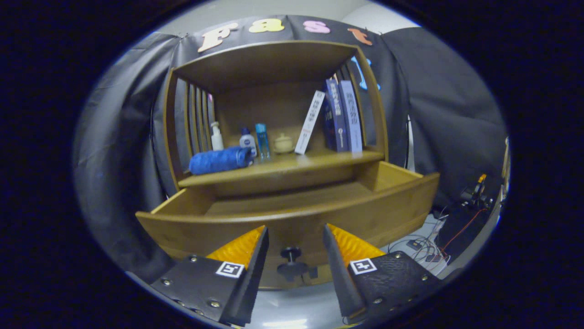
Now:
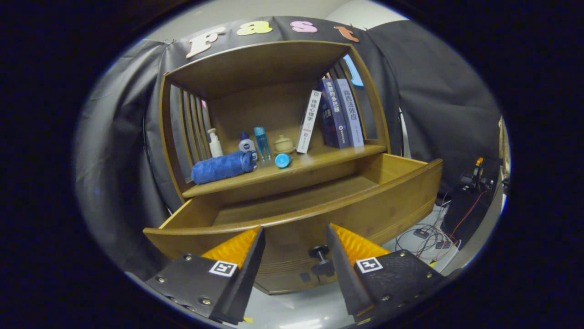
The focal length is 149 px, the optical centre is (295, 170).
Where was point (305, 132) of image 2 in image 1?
[304, 132]
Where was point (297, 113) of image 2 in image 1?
[300, 112]
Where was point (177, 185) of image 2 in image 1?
[174, 174]
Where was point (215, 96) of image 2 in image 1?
[222, 90]
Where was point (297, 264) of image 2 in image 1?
[268, 262]
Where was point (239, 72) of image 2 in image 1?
[245, 69]
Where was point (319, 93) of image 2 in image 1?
[323, 94]
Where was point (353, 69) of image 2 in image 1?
[360, 72]
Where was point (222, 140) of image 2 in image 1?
[224, 134]
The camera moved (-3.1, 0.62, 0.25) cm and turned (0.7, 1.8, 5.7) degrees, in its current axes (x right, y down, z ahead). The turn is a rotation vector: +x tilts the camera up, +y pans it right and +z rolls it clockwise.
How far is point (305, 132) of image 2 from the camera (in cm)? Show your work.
Same point in image 1: (304, 132)
Lens distortion: too large to triangulate
Estimated depth ≈ 47.3 cm
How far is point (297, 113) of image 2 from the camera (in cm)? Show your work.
Same point in image 1: (300, 112)
Lens distortion: too large to triangulate
Estimated depth ≈ 61.9 cm
